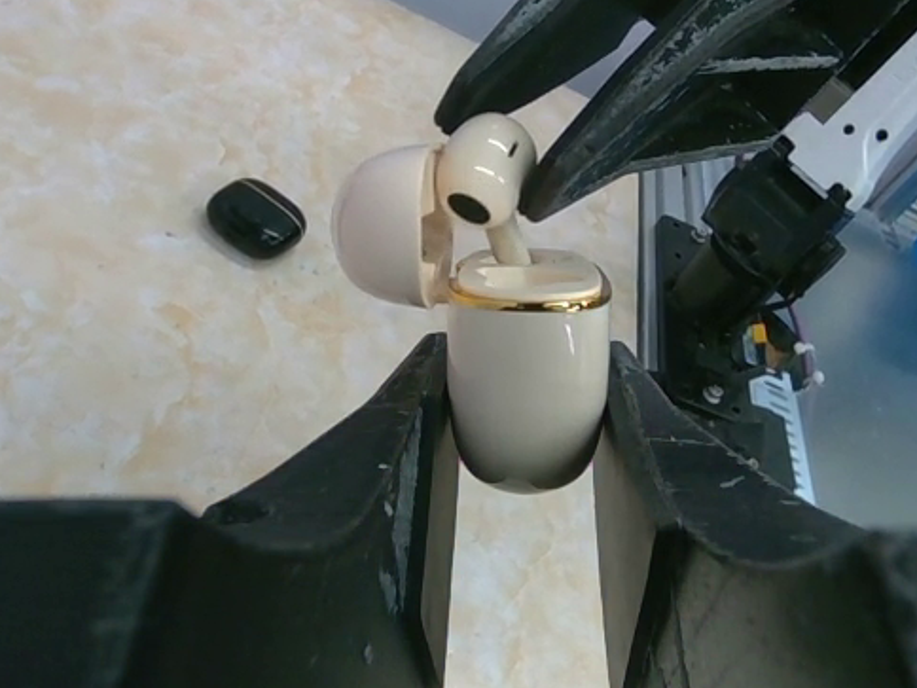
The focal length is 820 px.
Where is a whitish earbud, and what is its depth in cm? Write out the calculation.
Pixel: (489, 150)
Opposite edges: (437, 185), (520, 190)
Apparent size = √((520 − 437)² + (190 − 185)²) = 83 px
Real size ≈ 1.3 cm
Distance = focal length × real size ÷ apparent size = 820 × 1.3 ÷ 83 = 12.8 cm
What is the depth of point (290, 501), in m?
0.076
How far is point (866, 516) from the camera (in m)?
0.556
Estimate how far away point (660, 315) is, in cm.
59.8
